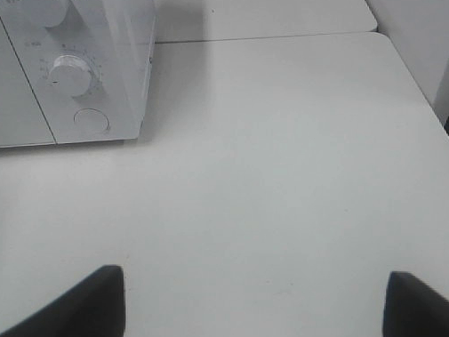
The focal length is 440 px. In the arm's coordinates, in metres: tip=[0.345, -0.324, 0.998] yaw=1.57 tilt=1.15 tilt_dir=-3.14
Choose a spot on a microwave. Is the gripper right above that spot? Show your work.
Microwave: at (28, 85)
Going straight down, the gripper lands: below the image
Offset right in the image ≈ -0.221 m
Offset up in the image ≈ 0.321 m
Image right, in the arm's axes = (cos(yaw), sin(yaw)) = (cos(1.57), sin(1.57)) = (0.001, 1.000)
Image up, in the arm's axes = (-sin(yaw), cos(yaw)) = (-1.000, 0.001)
Move = offset right · image right + offset up · image up = -0.221 · (0.001, 1.000) + 0.321 · (-1.000, 0.001) = (-0.321, -0.221) m
New position = tip + move = (0.345, -0.324) + (-0.321, -0.221) = (0.024, -0.545) m
Distance to move = √((-0.321)² + (-0.221)²) = 0.390 m
Lined up (within 0.02 m)? 0.390 ≥ 0.02, so no
